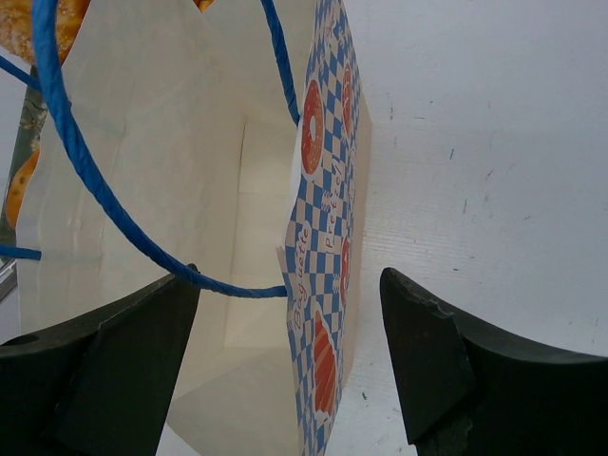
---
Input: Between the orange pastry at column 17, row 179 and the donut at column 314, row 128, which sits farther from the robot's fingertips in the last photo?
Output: orange pastry
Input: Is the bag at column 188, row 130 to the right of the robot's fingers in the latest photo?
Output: No
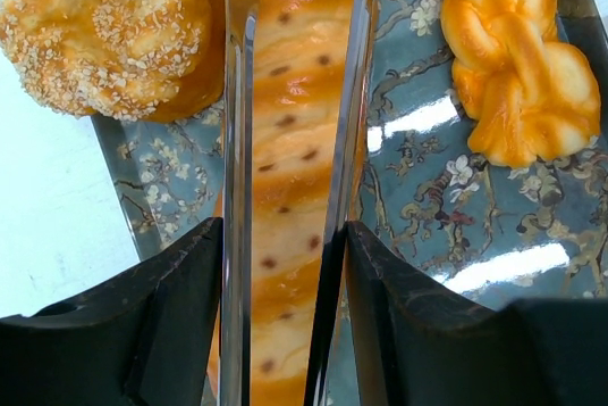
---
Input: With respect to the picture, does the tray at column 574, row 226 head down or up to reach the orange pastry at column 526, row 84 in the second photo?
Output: up
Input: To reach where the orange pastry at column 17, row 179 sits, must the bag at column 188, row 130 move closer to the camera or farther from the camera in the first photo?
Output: farther
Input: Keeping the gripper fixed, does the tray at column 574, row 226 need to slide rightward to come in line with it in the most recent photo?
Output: No
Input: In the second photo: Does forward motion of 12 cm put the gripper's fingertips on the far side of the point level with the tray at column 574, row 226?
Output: Yes
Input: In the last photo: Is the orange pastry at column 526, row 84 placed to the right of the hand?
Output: Yes
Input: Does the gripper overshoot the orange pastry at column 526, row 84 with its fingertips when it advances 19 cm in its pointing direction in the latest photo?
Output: Yes
